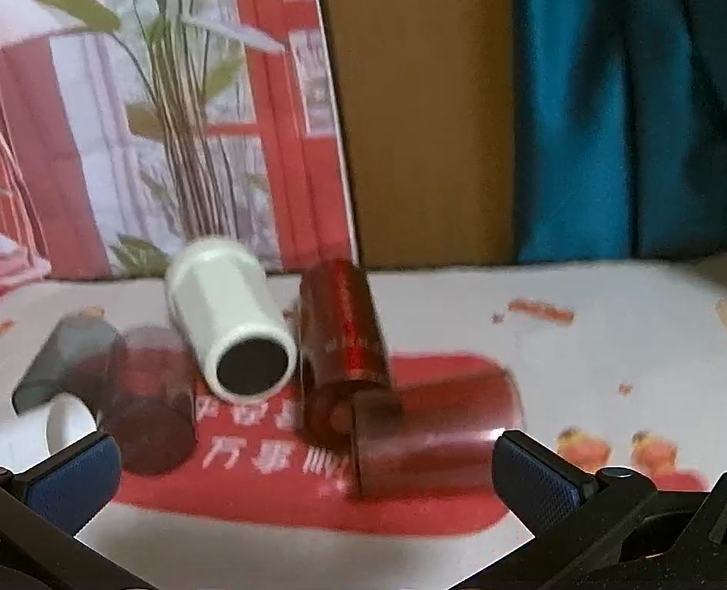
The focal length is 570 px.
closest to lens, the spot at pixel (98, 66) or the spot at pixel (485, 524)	the spot at pixel (485, 524)
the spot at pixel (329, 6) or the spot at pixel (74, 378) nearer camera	the spot at pixel (74, 378)
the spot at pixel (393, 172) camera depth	27.4 inches
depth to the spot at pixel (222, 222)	31.2 inches
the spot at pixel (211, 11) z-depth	25.9 inches
